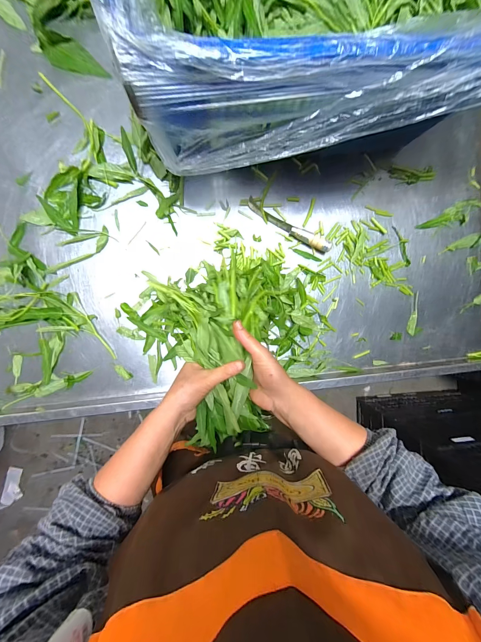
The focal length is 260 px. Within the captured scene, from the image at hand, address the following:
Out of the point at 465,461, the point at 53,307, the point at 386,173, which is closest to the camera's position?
the point at 53,307

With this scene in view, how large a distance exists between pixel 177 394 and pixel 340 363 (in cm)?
40.2

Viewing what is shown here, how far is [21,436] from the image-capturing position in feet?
4.26

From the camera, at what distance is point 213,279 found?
45.1 centimetres

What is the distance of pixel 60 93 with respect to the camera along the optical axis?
0.51m

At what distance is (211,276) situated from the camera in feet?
1.48

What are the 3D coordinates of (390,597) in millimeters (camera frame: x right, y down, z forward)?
(95, 176, 163)

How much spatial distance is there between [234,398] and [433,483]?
254 millimetres

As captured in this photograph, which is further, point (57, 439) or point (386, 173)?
point (57, 439)

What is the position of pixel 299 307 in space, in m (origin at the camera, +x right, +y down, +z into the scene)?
(0.128, -0.029, 0.557)

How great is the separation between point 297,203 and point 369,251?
0.20m

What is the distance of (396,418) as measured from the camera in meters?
1.18

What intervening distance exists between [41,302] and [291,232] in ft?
1.78

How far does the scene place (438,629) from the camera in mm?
153

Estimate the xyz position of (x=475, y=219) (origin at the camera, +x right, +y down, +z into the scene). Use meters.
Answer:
(0.559, -0.241, 0.606)

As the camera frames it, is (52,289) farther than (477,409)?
No

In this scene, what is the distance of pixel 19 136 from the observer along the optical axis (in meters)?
0.51

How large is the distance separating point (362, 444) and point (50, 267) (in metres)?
0.65

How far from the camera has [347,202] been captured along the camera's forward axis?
58.5cm

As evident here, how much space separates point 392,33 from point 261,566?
1.657 ft

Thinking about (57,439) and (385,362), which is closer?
(385,362)

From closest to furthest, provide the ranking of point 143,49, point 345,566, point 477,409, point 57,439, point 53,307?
point 345,566
point 143,49
point 53,307
point 477,409
point 57,439

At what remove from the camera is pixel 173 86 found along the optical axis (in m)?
0.29
